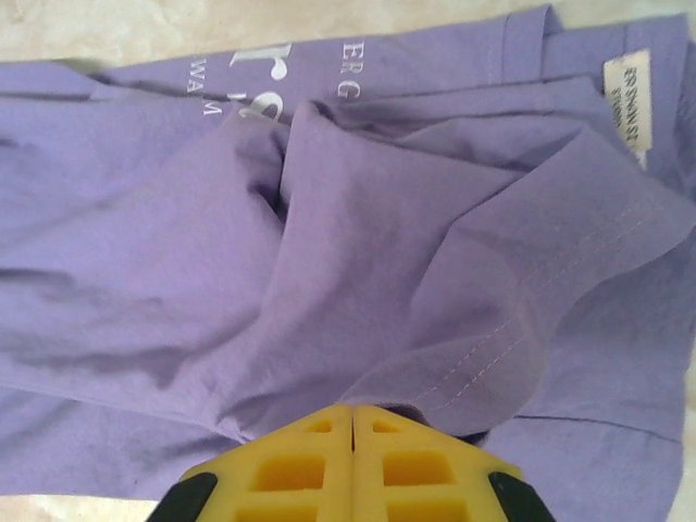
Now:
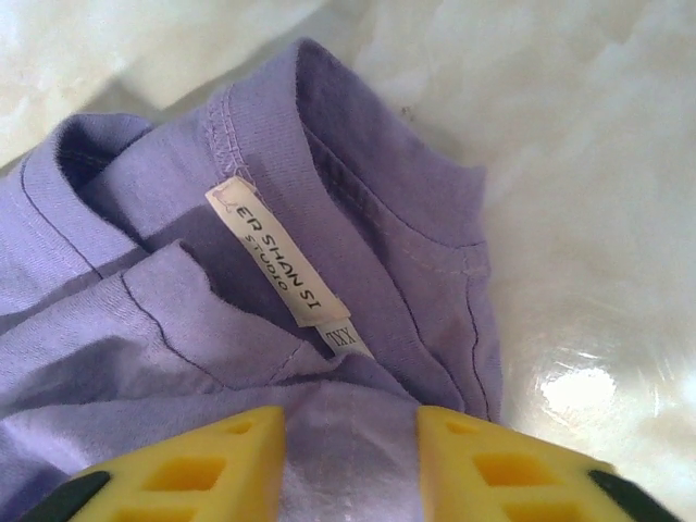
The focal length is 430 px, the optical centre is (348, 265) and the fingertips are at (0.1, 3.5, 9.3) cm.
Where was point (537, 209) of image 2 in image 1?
out of view
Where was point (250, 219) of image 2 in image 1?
[631, 76]
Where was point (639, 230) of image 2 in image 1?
out of view
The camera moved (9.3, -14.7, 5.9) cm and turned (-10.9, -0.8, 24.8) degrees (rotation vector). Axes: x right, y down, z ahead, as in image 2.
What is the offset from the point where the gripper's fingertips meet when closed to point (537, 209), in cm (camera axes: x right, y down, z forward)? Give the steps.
Match in image 1: out of view, so can't triangulate
Depth by eye ≈ 9.8 cm
Right of the camera = (x − centre x) × depth ÷ focal length = (537 − 348) × 9.8 ÷ 430 = 4.3 cm
Down from the camera = (y − centre y) × depth ÷ focal length = (209 − 265) × 9.8 ÷ 430 = -1.3 cm
From the fingertips = (right, down, depth) − fingertips = (4.3, -1.3, 9.8) − (0.1, 3.5, 9.3) = (4.2, -4.8, 0.5) cm
Between the fingers? no
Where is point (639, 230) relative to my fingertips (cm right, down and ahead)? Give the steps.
Match in image 1: out of view, so can't triangulate
Depth by eye ≈ 9.4 cm
Right of the camera = (x − centre x) × depth ÷ focal length = (639 − 348) × 9.4 ÷ 430 = 6.4 cm
Down from the camera = (y − centre y) × depth ÷ focal length = (230 − 265) × 9.4 ÷ 430 = -0.8 cm
From the fingertips = (right, down, depth) − fingertips = (6.4, -0.8, 9.4) − (0.1, 3.5, 9.3) = (6.3, -4.3, 0.1) cm
Between the fingers? no
